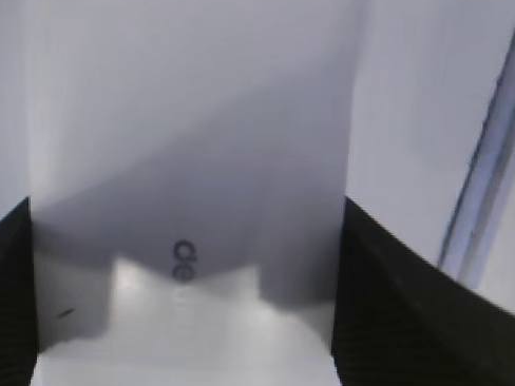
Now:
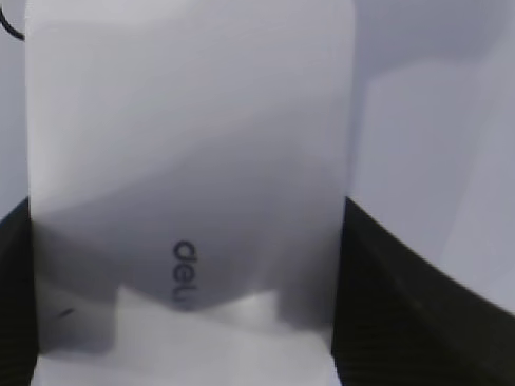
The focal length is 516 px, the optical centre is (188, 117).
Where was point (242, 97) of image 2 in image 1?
out of view
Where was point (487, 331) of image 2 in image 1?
on the gripper
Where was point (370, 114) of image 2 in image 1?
out of view
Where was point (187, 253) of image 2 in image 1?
moved
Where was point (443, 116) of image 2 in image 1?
out of view
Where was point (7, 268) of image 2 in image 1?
on the gripper
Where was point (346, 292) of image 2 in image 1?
on the gripper
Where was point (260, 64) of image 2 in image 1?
out of view
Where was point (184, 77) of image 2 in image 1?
out of view
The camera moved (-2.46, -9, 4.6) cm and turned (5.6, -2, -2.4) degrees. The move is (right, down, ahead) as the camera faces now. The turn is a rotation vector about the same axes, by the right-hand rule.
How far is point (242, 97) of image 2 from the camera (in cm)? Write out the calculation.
In image 1: out of view, so can't triangulate
Depth by eye ≈ 9.9 cm
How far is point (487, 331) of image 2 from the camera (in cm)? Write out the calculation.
In image 1: it moves with the camera, so can't triangulate
Depth by eye ≈ 6.8 cm
